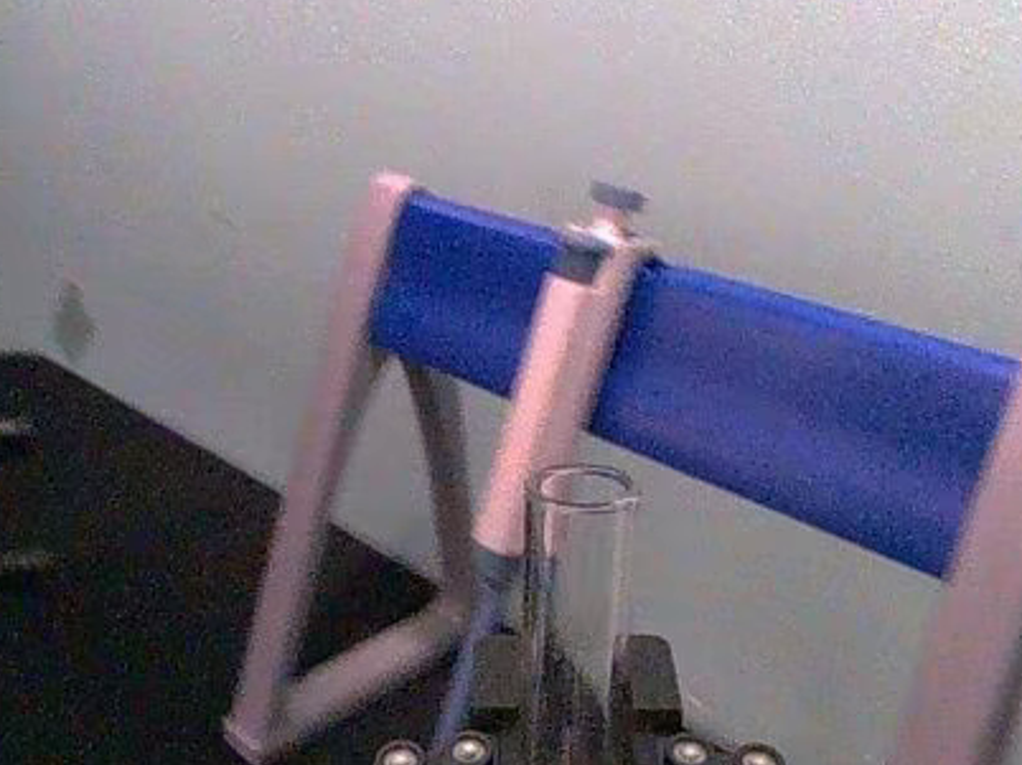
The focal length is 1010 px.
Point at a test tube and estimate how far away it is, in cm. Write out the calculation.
Pixel: (578, 519)
Edge pixels: (527, 665), (619, 669)
Size in pixels = sqrt((619 - 527)^2 + (669 - 665)^2) = 92 px
Physical size ≈ 1.3 cm
Depth = focal length * physical size / size in pixels = 1010 * 1.3 / 92 = 14.3 cm
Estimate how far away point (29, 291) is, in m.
0.916
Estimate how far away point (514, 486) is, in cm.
35.4
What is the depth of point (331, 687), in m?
0.508
